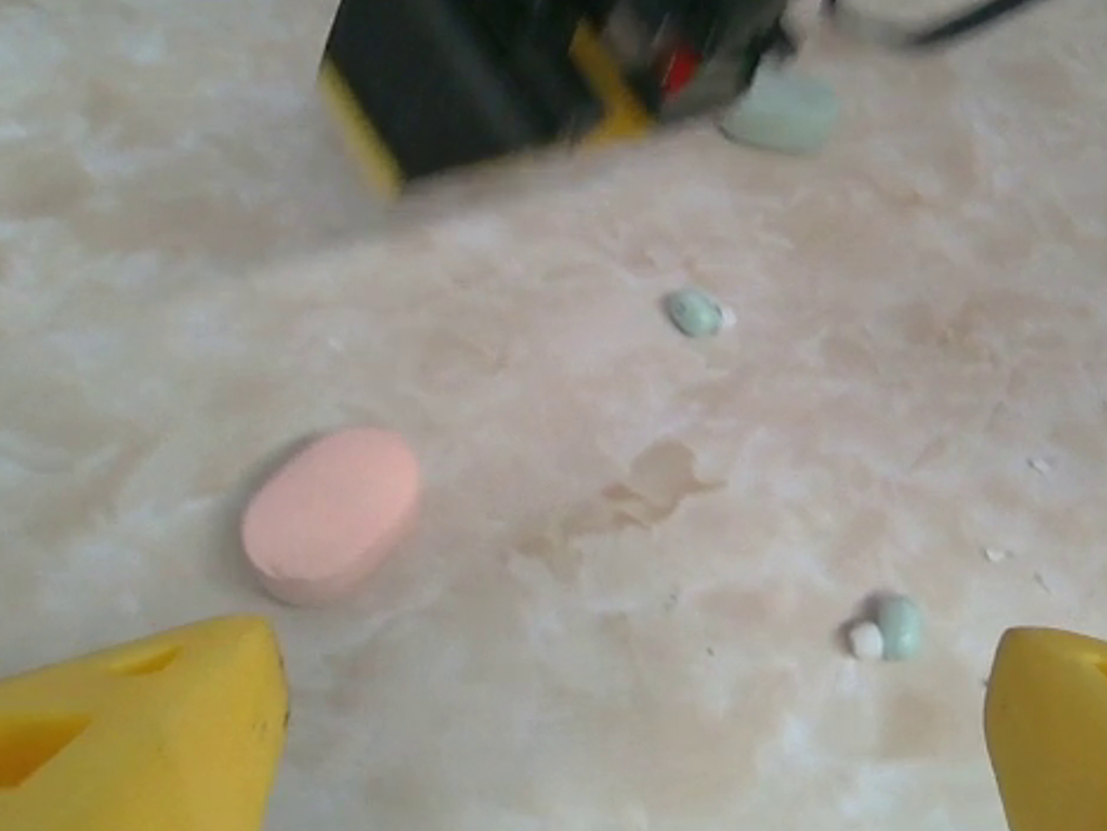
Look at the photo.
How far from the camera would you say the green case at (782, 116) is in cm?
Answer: 45.8 cm
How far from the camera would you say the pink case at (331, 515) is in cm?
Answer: 28.5 cm
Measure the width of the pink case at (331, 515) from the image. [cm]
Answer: 5.8 cm
